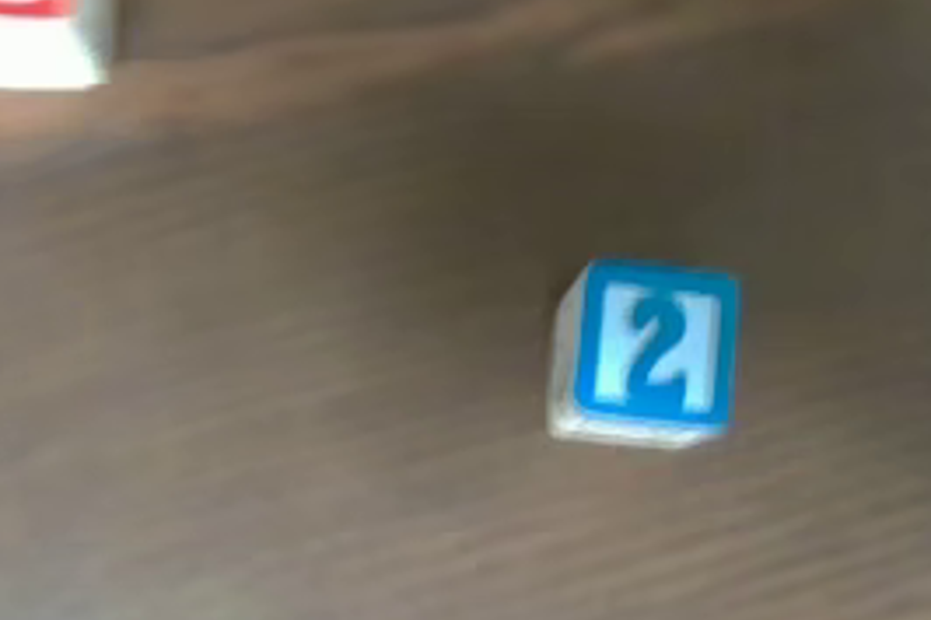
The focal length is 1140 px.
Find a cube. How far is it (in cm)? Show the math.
Pixel: (652, 317)
Edge pixels: (636, 441), (652, 264)
Size in the image = sqrt((652 - 636)^2 + (441 - 264)^2) = 178 px
Real size: about 3.3 cm
Depth = focal length * real size / size in the image = 1140 * 3.3 / 178 = 21.1 cm
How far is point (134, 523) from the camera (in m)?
0.231
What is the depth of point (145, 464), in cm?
23.2
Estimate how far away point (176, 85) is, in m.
0.238
